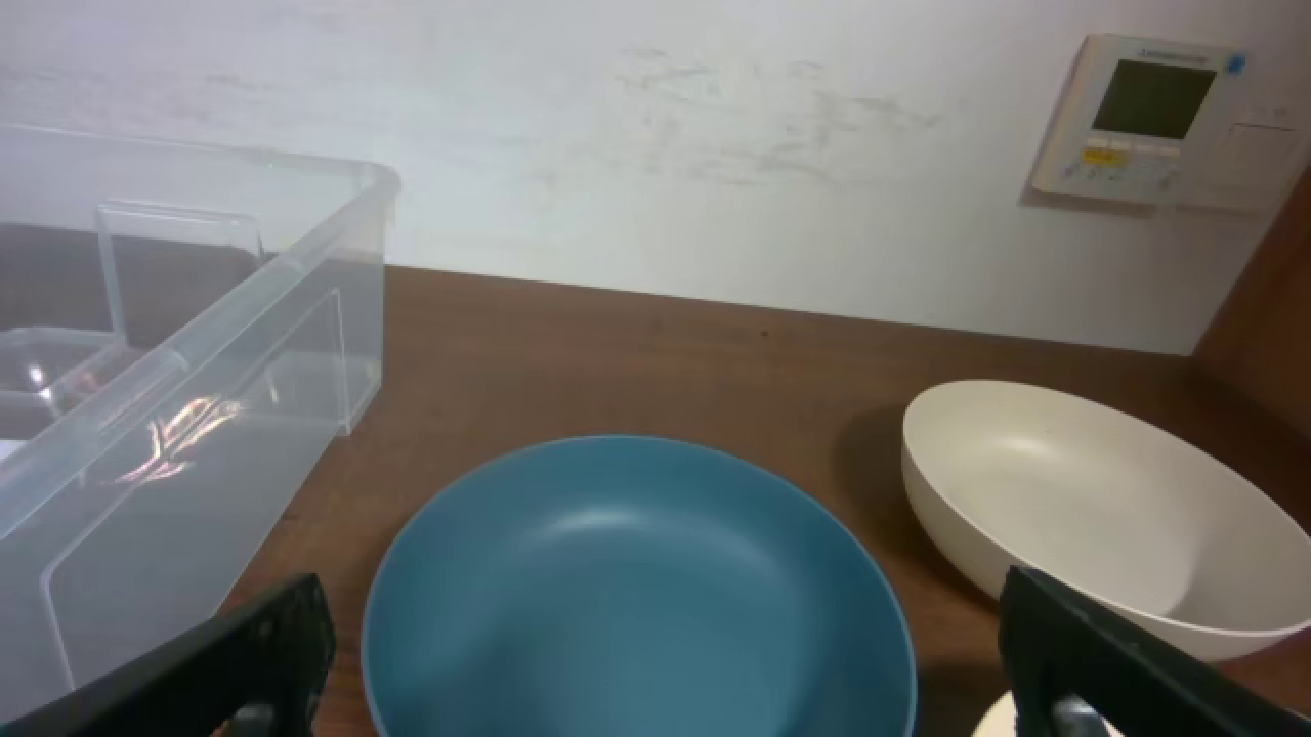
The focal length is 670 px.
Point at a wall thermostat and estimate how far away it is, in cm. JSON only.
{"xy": [1144, 111], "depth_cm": 53.1}
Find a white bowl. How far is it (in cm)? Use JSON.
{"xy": [1053, 488], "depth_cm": 42.3}
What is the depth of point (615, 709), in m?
0.262
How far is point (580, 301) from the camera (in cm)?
59.6
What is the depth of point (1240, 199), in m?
0.570
